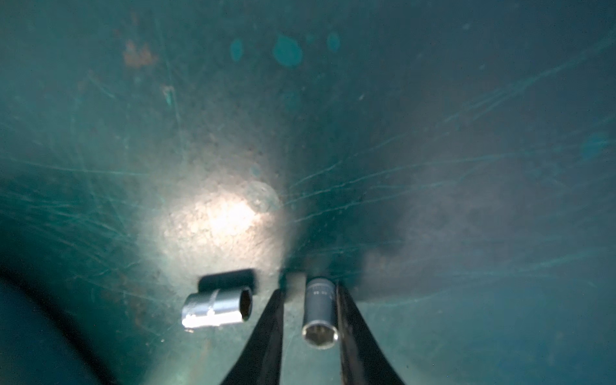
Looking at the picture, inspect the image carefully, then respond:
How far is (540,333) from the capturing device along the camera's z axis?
10.1 centimetres

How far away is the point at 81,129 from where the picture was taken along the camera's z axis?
71 mm

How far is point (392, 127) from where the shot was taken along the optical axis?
0.225ft

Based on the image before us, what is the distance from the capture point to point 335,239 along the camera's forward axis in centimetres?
8.5

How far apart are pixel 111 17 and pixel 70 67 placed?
0.021 m

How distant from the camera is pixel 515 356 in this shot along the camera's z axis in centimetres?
10.7

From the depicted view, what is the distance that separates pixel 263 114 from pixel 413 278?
0.083 metres

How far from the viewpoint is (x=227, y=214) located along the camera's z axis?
8.2cm

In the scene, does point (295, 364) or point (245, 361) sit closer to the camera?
point (245, 361)

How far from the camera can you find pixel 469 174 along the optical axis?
74 millimetres

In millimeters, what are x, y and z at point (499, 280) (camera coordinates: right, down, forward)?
(77, 33, 90)

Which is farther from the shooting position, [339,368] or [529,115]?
[339,368]

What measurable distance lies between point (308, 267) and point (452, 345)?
0.079 metres

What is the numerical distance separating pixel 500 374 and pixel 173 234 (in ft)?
0.546

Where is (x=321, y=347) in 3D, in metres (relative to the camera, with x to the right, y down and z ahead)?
(0.005, 0.051, 0.080)

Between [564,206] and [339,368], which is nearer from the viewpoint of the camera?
[564,206]

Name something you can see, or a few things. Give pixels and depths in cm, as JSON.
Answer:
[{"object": "socket", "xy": [320, 311], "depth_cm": 8.0}]

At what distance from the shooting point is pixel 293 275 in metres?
0.092
